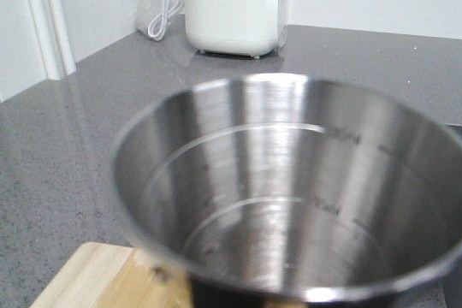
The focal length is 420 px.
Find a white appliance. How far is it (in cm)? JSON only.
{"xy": [235, 25], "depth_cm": 86.7}
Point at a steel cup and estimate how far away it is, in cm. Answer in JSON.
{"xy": [299, 197], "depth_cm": 12.0}
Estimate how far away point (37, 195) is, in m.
0.465
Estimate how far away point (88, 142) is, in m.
0.570
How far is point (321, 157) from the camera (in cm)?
11.3
